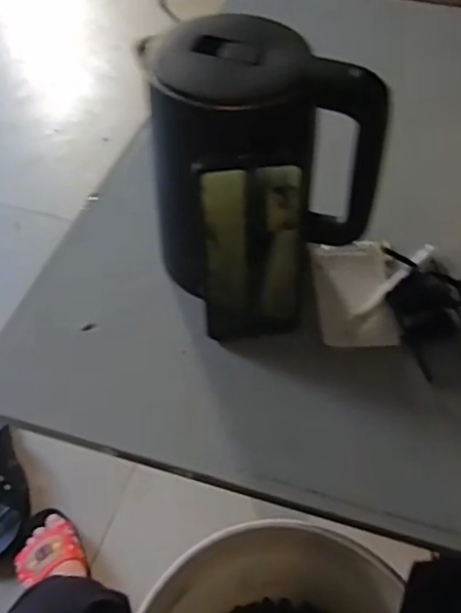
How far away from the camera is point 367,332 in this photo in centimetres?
49.8

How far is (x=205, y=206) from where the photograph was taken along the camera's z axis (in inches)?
16.15

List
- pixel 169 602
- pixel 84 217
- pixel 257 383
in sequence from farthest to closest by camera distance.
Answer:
pixel 169 602 → pixel 84 217 → pixel 257 383

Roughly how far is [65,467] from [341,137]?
0.76 metres

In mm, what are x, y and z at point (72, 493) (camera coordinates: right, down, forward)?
(-249, 293, 981)

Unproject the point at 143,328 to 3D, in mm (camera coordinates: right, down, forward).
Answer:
(-76, 18, 526)

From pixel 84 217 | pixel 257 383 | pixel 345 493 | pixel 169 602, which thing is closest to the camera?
pixel 345 493

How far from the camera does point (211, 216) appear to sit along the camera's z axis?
41.7cm

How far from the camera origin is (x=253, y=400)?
1.578ft

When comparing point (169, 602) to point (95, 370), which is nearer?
point (95, 370)

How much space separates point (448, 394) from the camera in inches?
18.55

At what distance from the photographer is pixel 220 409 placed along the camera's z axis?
1.564ft

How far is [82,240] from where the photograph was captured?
57.5cm

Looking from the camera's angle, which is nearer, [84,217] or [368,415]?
[368,415]

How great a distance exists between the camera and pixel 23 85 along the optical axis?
1.90 metres

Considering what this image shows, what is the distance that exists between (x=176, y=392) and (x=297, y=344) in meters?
0.11

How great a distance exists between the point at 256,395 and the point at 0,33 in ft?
6.65

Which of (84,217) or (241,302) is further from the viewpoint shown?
(84,217)

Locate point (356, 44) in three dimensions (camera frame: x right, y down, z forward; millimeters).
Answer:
(166, -345, 727)

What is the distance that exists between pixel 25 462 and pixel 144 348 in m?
0.59

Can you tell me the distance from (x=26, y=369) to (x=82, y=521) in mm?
552

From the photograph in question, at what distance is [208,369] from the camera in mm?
497

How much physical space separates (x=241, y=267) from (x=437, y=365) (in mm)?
184
